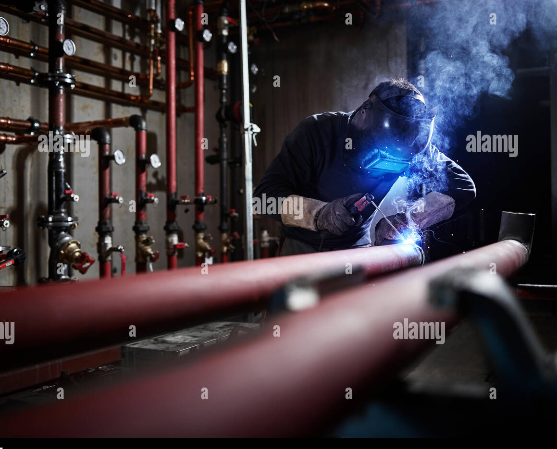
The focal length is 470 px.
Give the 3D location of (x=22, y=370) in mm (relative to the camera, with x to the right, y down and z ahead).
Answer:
(-1073, 612, 1970)

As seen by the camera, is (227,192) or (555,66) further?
(227,192)

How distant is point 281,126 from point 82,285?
2.95 meters

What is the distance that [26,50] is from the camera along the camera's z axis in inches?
101

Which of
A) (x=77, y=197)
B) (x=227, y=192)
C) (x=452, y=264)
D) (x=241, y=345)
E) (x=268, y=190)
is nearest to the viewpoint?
(x=241, y=345)

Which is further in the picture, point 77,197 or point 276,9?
point 276,9

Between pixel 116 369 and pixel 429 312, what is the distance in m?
1.96

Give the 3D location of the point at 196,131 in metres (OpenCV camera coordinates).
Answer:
(-0.60, -0.68, 3.45)

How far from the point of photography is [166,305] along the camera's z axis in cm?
55

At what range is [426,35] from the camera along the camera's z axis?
255 cm

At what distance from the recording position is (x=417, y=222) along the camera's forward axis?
1.55m

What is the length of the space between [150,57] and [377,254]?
2.80 m

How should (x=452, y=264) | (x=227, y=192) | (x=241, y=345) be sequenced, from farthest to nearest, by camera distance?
(x=227, y=192) → (x=452, y=264) → (x=241, y=345)

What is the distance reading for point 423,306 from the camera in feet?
1.63

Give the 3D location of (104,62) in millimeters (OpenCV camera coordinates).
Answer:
(-1178, -1093, 3196)

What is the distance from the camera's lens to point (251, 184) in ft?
6.99

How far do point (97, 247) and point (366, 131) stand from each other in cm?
204

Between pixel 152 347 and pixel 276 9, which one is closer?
pixel 152 347

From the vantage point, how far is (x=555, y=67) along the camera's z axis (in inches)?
121

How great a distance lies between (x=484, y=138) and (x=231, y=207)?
2.04 meters

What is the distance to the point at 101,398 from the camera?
29 cm

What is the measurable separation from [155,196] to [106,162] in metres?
0.88

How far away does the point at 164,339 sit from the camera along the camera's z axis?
82.8 inches
